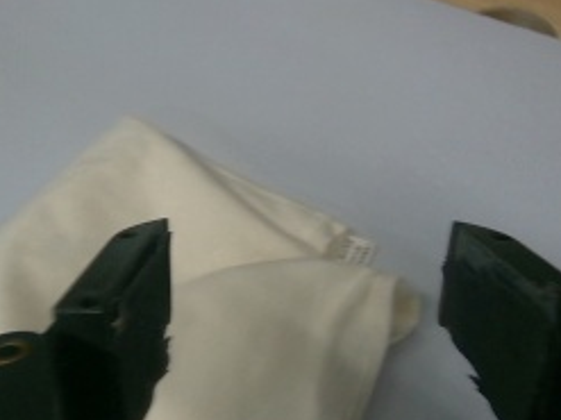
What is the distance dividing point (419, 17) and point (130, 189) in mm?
163

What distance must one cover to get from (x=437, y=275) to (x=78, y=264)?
137mm

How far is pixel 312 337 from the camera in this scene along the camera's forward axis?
0.547 ft

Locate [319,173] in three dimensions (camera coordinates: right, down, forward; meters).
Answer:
(0.016, -0.015, 0.205)

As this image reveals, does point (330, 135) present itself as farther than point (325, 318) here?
Yes

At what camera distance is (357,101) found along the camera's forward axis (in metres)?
0.22

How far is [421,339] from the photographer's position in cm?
16.6

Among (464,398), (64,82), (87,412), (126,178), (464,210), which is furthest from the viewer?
(64,82)

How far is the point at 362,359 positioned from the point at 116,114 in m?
0.16

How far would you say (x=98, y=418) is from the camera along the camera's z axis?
0.221ft

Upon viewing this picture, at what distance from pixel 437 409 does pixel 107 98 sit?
197 millimetres

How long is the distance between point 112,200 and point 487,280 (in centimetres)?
16.3

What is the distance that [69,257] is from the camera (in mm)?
194

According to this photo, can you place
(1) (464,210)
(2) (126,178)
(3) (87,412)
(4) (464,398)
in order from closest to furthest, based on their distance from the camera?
(3) (87,412)
(4) (464,398)
(1) (464,210)
(2) (126,178)

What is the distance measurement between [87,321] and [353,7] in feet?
0.77

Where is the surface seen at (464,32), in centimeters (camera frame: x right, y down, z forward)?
(8.7, -8.4, 24.1)

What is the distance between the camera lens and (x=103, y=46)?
26.2 cm

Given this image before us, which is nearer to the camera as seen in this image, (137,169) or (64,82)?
(137,169)

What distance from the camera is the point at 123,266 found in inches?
3.05

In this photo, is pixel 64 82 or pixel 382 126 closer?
pixel 382 126

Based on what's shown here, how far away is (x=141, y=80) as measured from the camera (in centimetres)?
24.5

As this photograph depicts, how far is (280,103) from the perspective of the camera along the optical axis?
0.744ft

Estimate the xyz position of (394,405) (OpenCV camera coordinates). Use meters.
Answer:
(0.036, 0.062, 0.155)
